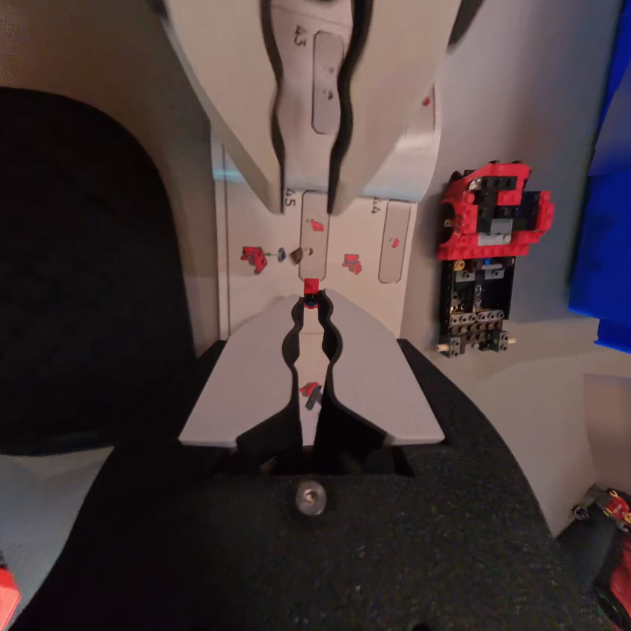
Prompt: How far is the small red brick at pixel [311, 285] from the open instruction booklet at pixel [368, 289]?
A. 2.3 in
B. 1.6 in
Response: A

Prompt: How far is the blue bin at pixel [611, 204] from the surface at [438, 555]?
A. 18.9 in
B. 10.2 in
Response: B

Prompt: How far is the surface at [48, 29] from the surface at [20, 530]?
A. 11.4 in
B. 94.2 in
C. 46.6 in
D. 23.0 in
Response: A

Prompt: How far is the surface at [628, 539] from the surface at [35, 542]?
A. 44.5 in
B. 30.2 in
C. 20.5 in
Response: C

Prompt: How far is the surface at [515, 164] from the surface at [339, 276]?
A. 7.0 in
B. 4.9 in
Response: B

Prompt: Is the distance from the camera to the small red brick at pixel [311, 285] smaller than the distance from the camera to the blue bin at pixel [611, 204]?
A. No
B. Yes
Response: B

